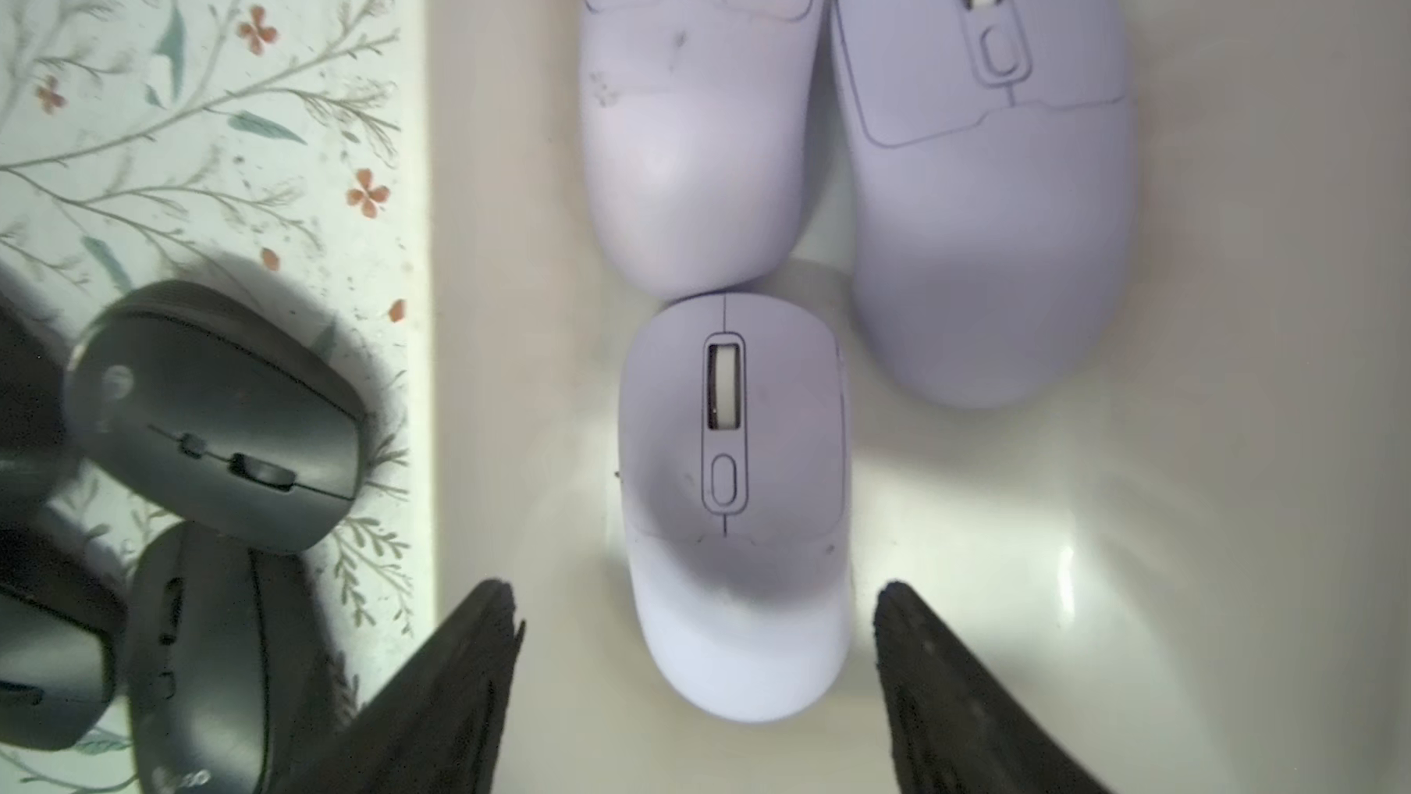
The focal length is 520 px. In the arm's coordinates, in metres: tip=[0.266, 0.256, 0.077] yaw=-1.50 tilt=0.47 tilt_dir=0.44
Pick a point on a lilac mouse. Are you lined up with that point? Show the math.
Lilac mouse: at (734, 436)
Spot straight below the gripper: (714, 561)
Error right in the picture ≈ 0.004 m
Error up in the picture ≈ 0.027 m
Picture right, in the arm's axes = (cos(yaw), sin(yaw)) = (cos(-1.50), sin(-1.50)) = (0.071, -0.997)
Picture up, in the arm's axes = (-sin(yaw), cos(yaw)) = (0.997, 0.071)
Move = error right · picture right + error up · picture up = 0.004 · (0.071, -0.997) + 0.027 · (0.997, 0.071) = (0.027, -0.002) m
Goal = tip + move = (0.266, 0.256) + (0.027, -0.002) = (0.293, 0.254) m
Length of the move = √(0.027² + (-0.002)²) = 0.027 m
Lined up (within 0.02 m)? 0.027 ≥ 0.02, so no
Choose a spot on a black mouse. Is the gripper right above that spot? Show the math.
Black mouse: at (219, 419)
Spot straight below the gripper: (714, 561)
Error right in the picture ≈ -0.148 m
Error up in the picture ≈ 0.022 m
Picture right, in the arm's axes = (cos(yaw), sin(yaw)) = (cos(-1.50), sin(-1.50)) = (0.071, -0.997)
Picture up, in the arm's axes = (-sin(yaw), cos(yaw)) = (0.997, 0.071)
Move = error right · picture right + error up · picture up = -0.148 · (0.071, -0.997) + 0.022 · (0.997, 0.071) = (0.011, 0.149) m
Goal = tip + move = (0.266, 0.256) + (0.011, 0.149) = (0.277, 0.405) m
Length of the move = √(0.011² + 0.149²) = 0.149 m
Lined up (within 0.02 m)? 0.149 ≥ 0.02, so no
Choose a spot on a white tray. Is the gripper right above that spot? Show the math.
White tray: at (1124, 550)
Spot straight below the gripper: (714, 561)
Error right in the picture ≈ 0.106 m
Error up in the picture ≈ -0.007 m (measured parallel to the ground, though from here the point appears above the landing spot)
Picture right, in the arm's axes = (cos(yaw), sin(yaw)) = (cos(-1.50), sin(-1.50)) = (0.071, -0.997)
Picture up, in the arm's axes = (-sin(yaw), cos(yaw)) = (0.997, 0.071)
Move = error right · picture right + error up · picture up = 0.106 · (0.071, -0.997) + (-0.007) · (0.997, 0.071) = (0.001, -0.106) m
Goal = tip + move = (0.266, 0.256) + (0.001, -0.106) = (0.267, 0.150) m
Length of the move = √(0.001² + (-0.106)²) = 0.106 m
Lined up (within 0.02 m)? 0.106 ≥ 0.02, so no
